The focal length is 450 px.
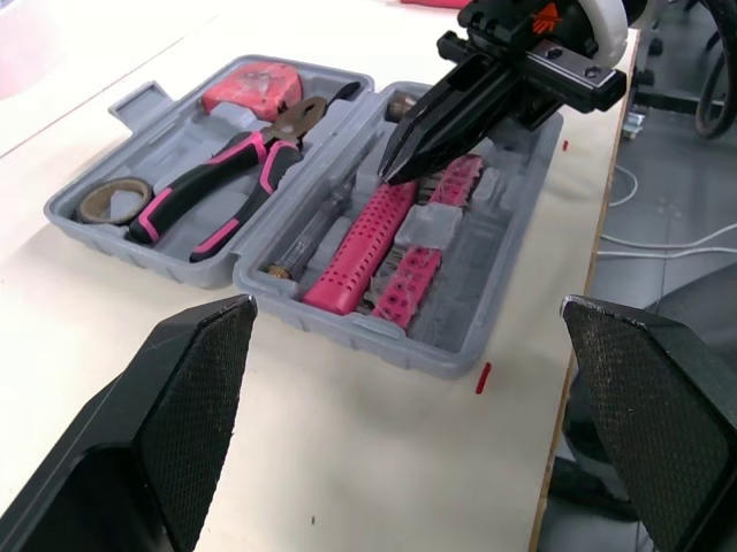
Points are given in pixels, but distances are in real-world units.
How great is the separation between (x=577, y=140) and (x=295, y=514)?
10.97 inches

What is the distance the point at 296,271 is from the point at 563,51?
0.15 metres

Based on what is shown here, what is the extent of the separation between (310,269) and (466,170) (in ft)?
0.35

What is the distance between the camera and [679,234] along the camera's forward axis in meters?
1.13

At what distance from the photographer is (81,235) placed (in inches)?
9.51

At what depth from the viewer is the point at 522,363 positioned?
19.8cm

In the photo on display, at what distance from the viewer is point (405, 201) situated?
24.5cm

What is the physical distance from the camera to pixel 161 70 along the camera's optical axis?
385 mm

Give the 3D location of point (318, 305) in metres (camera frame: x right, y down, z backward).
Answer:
(-0.023, 0.014, -0.202)

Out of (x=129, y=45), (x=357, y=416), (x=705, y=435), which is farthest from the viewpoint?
(x=129, y=45)

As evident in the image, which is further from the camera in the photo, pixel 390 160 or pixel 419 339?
pixel 390 160

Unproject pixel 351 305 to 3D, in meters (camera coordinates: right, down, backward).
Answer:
(-0.008, 0.014, -0.203)

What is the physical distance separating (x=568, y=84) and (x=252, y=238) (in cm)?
15.9

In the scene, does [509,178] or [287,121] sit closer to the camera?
[509,178]

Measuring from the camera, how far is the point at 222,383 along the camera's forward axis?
82 mm

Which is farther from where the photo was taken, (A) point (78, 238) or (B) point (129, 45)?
(B) point (129, 45)

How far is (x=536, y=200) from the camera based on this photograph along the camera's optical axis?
0.789 ft

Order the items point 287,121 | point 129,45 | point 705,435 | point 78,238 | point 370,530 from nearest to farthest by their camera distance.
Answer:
point 705,435
point 370,530
point 78,238
point 287,121
point 129,45

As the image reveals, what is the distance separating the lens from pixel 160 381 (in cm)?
6.3

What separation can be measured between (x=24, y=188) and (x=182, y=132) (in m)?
0.10

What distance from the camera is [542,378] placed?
193mm

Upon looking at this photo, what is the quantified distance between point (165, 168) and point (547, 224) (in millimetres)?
232

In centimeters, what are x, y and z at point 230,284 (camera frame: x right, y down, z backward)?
(-7.0, 0.6, -23.1)
